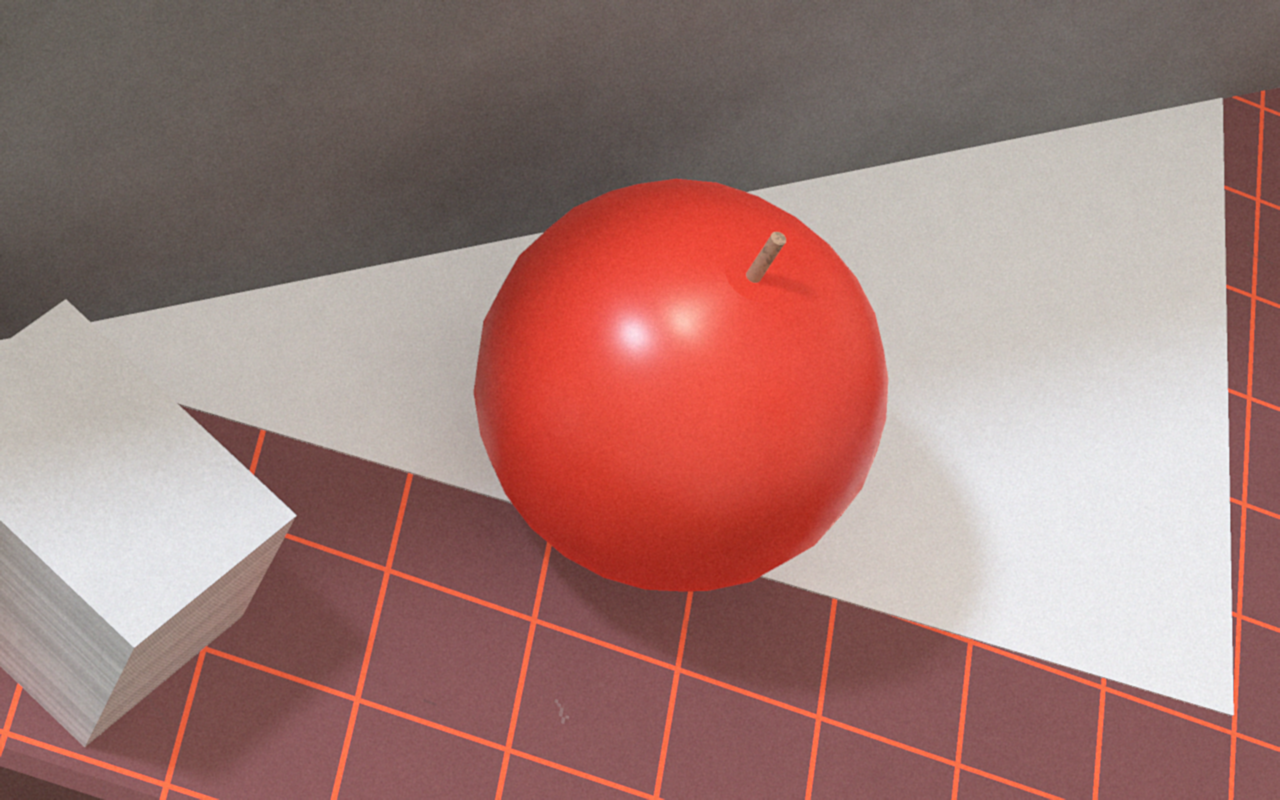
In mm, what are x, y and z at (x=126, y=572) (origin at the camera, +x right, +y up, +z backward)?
(-75, -25, -507)

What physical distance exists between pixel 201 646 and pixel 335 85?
3.51 inches

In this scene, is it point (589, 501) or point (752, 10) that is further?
point (752, 10)

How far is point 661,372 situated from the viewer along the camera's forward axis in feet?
1.743

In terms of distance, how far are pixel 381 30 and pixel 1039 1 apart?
0.478ft

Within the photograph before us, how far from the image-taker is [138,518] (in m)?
0.513

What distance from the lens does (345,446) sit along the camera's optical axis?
1.876ft

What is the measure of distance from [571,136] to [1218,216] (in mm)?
154

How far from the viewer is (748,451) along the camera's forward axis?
53.4 centimetres

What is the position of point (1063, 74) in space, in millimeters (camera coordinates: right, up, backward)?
(80, 61, -655)

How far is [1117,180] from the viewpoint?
26.53 inches

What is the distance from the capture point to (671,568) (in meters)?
0.547

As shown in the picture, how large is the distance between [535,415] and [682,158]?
8.9 cm

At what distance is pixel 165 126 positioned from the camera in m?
0.526

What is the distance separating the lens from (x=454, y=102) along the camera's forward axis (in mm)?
560

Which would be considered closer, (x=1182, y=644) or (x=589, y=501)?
(x=589, y=501)

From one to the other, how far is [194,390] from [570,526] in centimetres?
6.8

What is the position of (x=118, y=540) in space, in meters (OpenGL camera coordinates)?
(-0.076, -0.021, -0.510)

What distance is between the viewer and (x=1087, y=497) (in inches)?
24.60

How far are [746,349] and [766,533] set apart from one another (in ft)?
0.100

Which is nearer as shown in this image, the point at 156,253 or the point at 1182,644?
the point at 156,253
